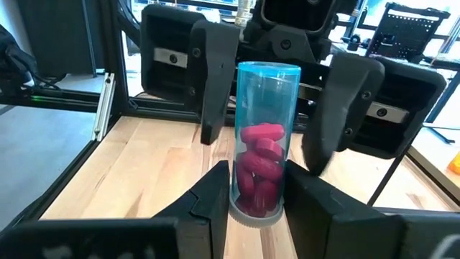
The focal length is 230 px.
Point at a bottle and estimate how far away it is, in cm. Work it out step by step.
Location: (267, 91)
Opposite edges: (259, 226), (269, 62)
Span in the image = √((269 - 259)² + (226 - 62)²) = 164 px
Physical span ≈ 6.6 cm
Distance = focal length · physical span / span in the image = 230 · 6.6 / 164 = 9.3 cm
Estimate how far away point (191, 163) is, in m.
0.463
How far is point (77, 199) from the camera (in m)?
0.356
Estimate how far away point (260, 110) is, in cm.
8.7
